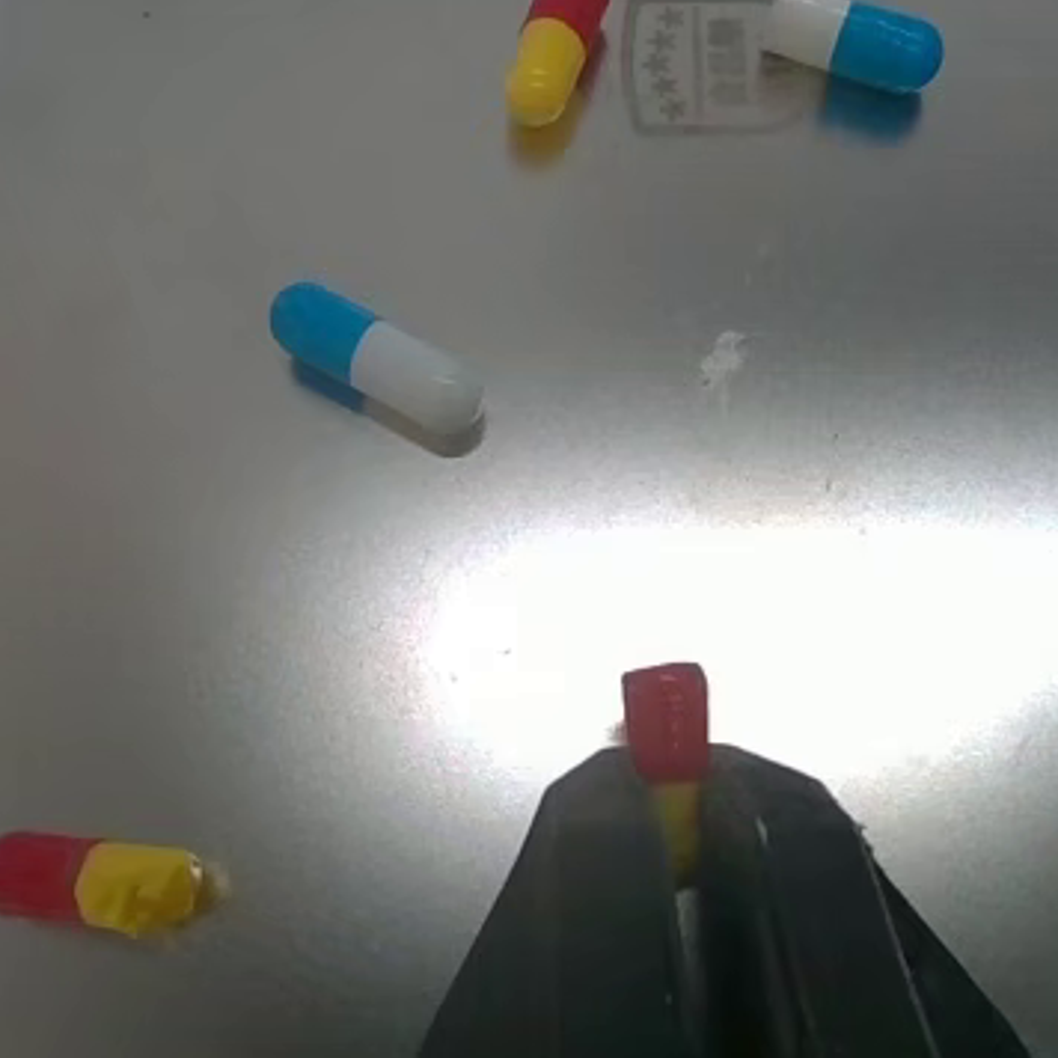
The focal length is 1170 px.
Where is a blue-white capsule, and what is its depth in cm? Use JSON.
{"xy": [872, 46], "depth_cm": 11.9}
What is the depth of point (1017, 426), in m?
0.112
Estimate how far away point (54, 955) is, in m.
0.099
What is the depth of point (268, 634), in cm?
10.8
